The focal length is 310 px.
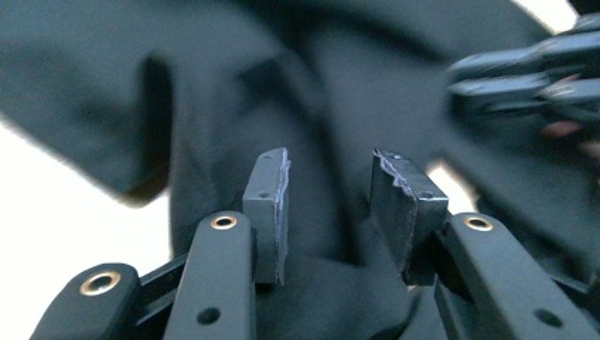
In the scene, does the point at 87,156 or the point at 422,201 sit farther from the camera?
the point at 87,156

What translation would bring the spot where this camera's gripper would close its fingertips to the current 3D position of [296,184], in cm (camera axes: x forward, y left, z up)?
(4.0, 1.2, -0.5)

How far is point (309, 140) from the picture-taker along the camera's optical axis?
0.540 feet

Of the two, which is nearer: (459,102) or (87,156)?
(87,156)

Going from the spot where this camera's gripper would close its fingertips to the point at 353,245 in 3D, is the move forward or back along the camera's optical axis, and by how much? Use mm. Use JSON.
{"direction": "forward", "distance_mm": 33}

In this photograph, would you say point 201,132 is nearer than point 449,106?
Yes

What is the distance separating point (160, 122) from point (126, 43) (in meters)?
0.038

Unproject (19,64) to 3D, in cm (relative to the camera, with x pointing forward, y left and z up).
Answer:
(10.8, 9.9, 3.7)

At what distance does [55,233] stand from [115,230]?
0.063 feet

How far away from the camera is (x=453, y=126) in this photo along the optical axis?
197mm

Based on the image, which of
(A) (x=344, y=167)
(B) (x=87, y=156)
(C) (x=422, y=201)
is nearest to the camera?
(C) (x=422, y=201)

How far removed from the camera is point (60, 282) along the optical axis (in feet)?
0.357

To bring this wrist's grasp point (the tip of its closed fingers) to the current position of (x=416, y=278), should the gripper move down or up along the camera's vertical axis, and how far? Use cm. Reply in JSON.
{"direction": "down", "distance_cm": 2.7}

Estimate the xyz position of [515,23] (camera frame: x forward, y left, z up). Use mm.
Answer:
(255, -181, 123)

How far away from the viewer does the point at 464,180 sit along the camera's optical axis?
0.627 ft

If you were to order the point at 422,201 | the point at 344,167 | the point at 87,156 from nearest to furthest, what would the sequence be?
the point at 422,201, the point at 87,156, the point at 344,167

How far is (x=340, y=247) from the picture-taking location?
14.4 cm

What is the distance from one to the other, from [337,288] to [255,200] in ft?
0.233

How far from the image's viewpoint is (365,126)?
17.5 centimetres

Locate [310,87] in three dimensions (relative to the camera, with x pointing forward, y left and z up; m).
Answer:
(0.173, -0.006, 0.047)

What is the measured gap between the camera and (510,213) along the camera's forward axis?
0.189 metres

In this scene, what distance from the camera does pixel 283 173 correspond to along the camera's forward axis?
0.309ft

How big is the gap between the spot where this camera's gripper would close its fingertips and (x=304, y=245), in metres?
0.042

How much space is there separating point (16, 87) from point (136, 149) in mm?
42

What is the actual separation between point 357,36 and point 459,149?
0.315 ft

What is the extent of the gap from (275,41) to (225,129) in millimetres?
65

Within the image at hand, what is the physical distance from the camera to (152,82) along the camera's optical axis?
0.131m
